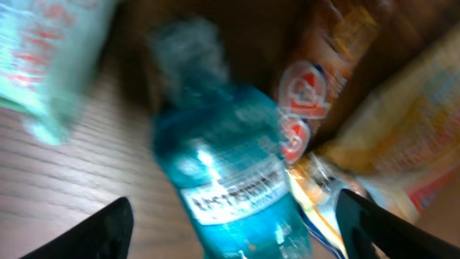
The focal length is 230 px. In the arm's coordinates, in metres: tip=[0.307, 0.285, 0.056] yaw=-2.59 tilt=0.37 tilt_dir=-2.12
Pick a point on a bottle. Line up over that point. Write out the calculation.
Bottle: pixel (218, 155)
Where the gripper would land: (211, 184)
Offset right in the image ≈ 0.004 m
Offset up in the image ≈ 0.015 m
Image right, in the arm's axes = (cos(yaw), sin(yaw)) = (cos(-2.59), sin(-2.59)) = (-0.852, -0.524)
Image up, in the arm's axes = (-sin(yaw), cos(yaw)) = (0.524, -0.852)
Move = offset right × image right + offset up × image up = 0.004 × (-0.852, -0.524) + 0.015 × (0.524, -0.852) = (0.004, -0.015) m
Target = tip + move = (0.307, 0.285) + (0.004, -0.015) = (0.311, 0.270) m
Length of the move = √(0.004² + (-0.015)²) = 0.016 m
Already lined up (within 0.02 m)? 0.016 < 0.02, so yes
